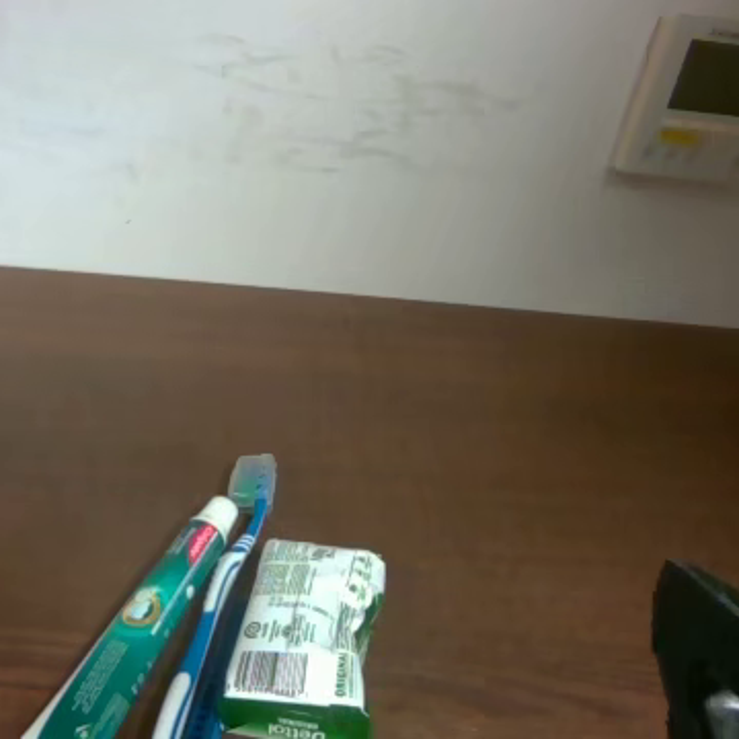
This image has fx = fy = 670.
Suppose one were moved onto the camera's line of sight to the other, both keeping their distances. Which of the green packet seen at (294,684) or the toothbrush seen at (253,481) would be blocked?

the toothbrush

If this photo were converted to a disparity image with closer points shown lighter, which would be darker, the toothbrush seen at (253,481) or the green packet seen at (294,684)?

the toothbrush

